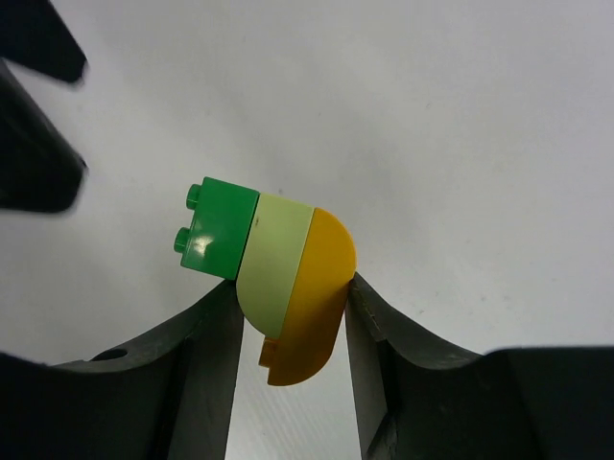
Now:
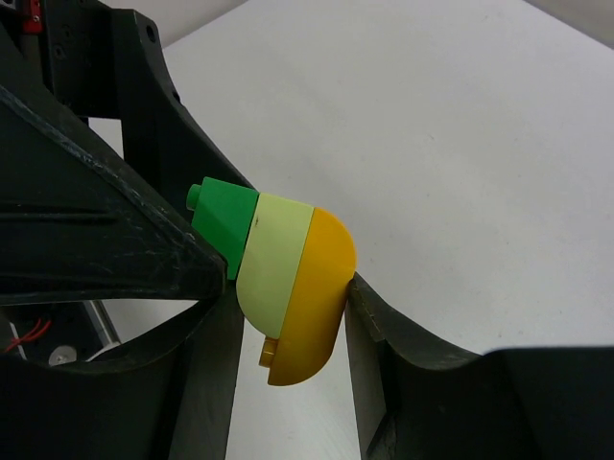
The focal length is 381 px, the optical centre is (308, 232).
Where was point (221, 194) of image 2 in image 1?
moved
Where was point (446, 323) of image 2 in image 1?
[428, 270]
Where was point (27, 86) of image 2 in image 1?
out of view
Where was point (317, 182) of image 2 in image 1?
[284, 42]
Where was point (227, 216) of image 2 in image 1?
moved
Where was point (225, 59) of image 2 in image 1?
out of view
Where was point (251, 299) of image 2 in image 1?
moved
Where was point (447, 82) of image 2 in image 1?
out of view
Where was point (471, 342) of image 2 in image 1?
[454, 299]
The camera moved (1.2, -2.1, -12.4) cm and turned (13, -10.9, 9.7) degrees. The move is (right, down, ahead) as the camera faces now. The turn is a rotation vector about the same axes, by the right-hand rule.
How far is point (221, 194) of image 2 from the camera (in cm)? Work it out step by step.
Same point in image 1: it moved, so can't triangulate
Estimated depth: about 12.9 cm
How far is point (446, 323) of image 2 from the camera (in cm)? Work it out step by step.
Same point in image 1: (428, 270)
Lens distortion: small
With the camera's turn undone = (428, 270) rotated by (-13, 10.9, -9.7) degrees = (535, 337)
Disparity in x = 535 - 446 = 89 px
Pixels from centre = 535 - 308 = 227 px
Depth = (focal length * move right - pixels from centre * move ahead) / disparity = (381 * 1.2 - 227 * (-12.4)) / 89 = (457.2 - (-2814.8)) / 89 = 3272 / 89 = 36.8 cm
